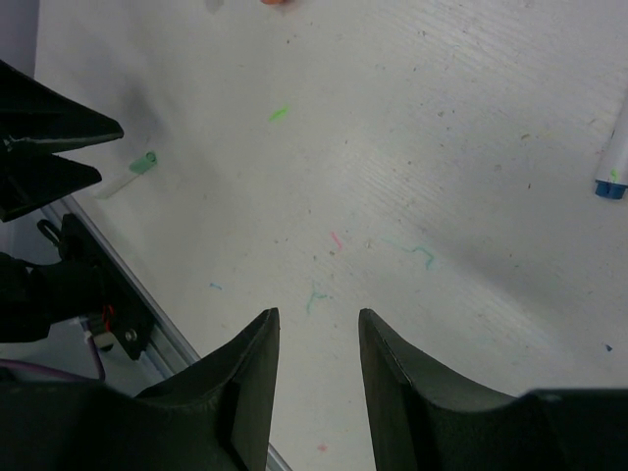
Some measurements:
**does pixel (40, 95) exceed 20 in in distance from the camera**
No.

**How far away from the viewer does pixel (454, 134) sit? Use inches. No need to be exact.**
8 in.

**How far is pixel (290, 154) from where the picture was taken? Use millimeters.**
269 mm.

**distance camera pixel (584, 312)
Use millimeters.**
182 mm.

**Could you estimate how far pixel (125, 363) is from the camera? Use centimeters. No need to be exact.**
47 cm.

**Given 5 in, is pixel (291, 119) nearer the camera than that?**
No.

